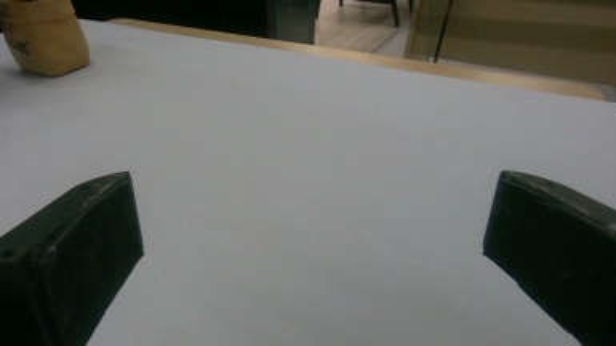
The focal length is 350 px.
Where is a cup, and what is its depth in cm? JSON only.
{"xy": [39, 36], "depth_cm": 36.8}
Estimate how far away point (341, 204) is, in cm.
22.0
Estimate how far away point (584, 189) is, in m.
0.222
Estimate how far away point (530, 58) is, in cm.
129.2
